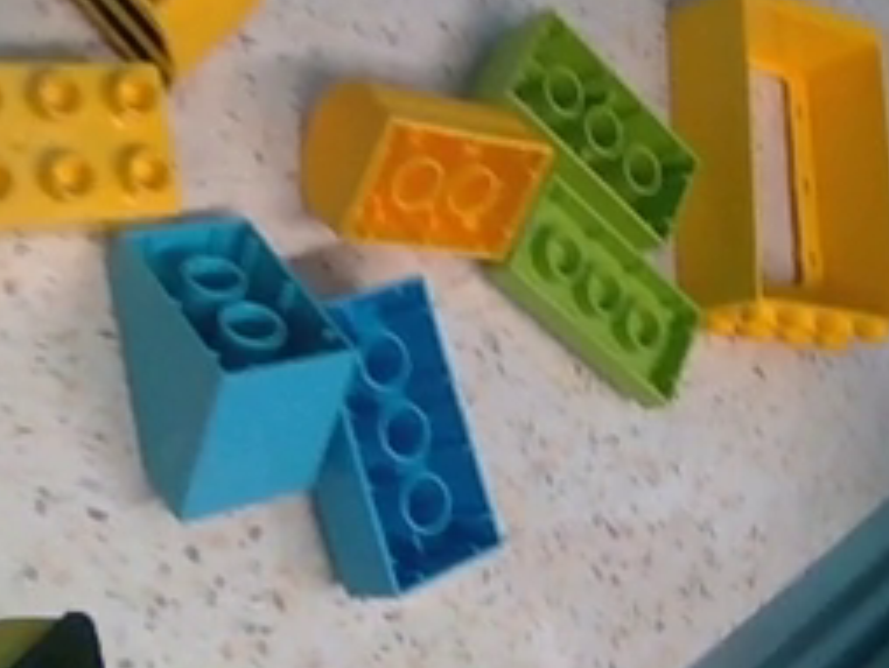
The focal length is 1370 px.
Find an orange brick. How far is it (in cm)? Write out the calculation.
Pixel: (428, 173)
Edge pixels: (302, 150), (536, 193)
Apparent span = √((536 - 302)² + (193 - 150)²) = 238 px
Physical span ≈ 5.6 cm
Distance = focal length × physical span / apparent span = 1370 × 5.6 / 238 = 32.2 cm
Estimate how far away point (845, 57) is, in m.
0.436
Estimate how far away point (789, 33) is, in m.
0.418
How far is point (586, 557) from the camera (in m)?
0.350
